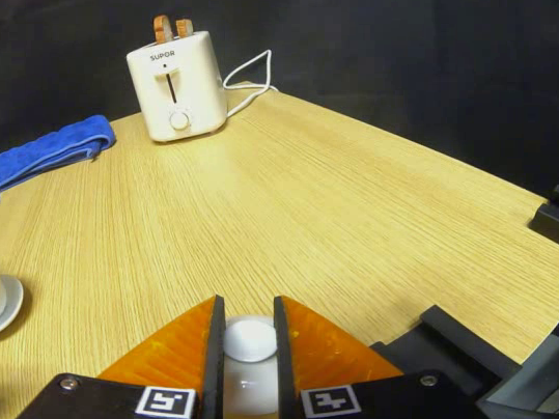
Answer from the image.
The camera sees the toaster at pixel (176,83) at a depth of 44.7 centimeters.
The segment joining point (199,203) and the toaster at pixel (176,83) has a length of 24.7 centimeters.
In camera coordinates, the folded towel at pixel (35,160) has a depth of 47.6 centimeters.
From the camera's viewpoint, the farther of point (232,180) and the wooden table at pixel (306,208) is point (232,180).
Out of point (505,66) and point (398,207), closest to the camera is point (398,207).
